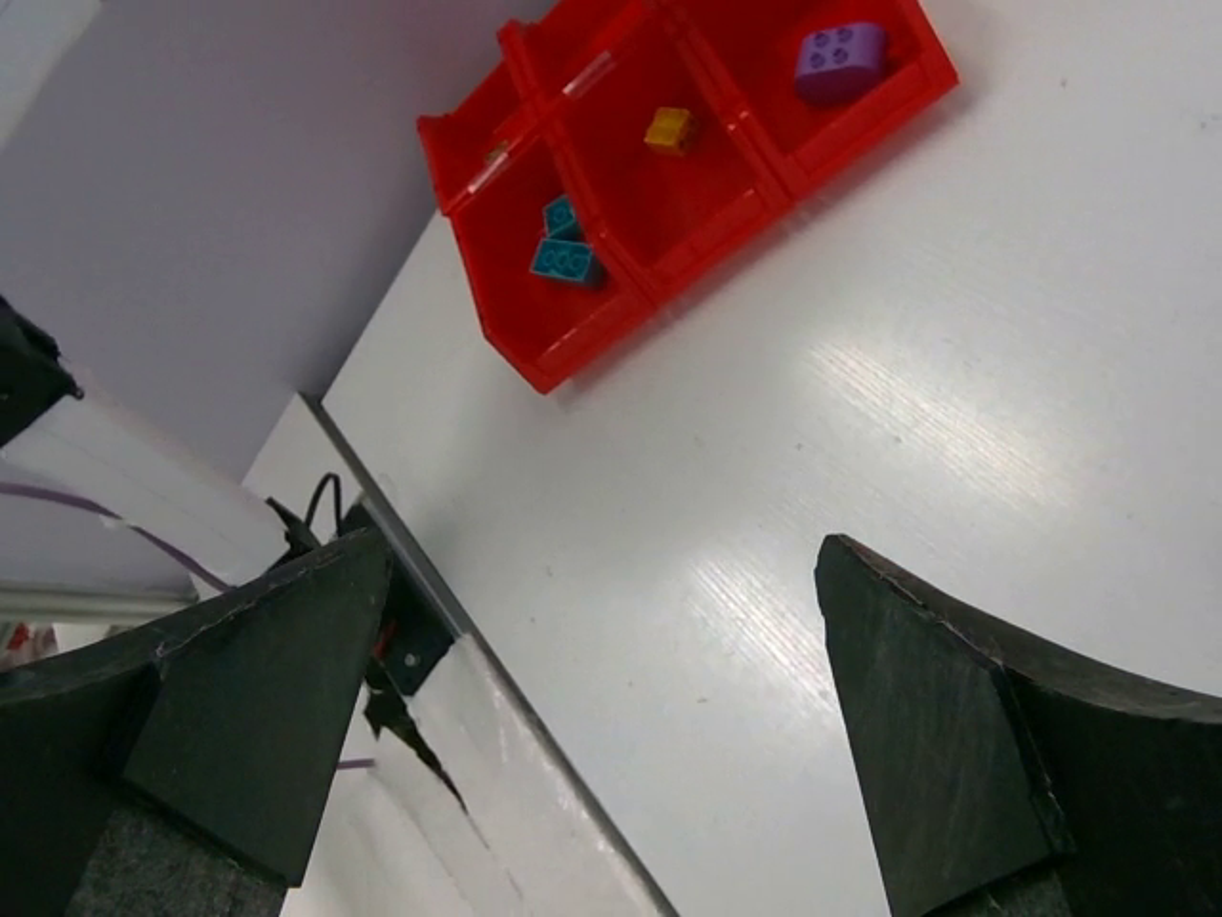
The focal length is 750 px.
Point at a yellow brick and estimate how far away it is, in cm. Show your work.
Location: (669, 130)
Edge pixels: (663, 151), (678, 107)
Apparent size = sqrt((678 - 663)**2 + (151 - 107)**2) = 46 px
True size ~ 3.6 cm
Depth = focal length * true size / apparent size = 750 * 3.6 / 46 = 58.7 cm
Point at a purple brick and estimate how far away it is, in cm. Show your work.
Location: (842, 58)
Edge pixels: (797, 63), (886, 63)
Apparent size = 886 - 797 = 89 px
True size ~ 5.9 cm
Depth = focal length * true size / apparent size = 750 * 5.9 / 89 = 49.7 cm
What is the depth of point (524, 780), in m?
0.560
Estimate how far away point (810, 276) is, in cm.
51.8
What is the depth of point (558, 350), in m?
0.578
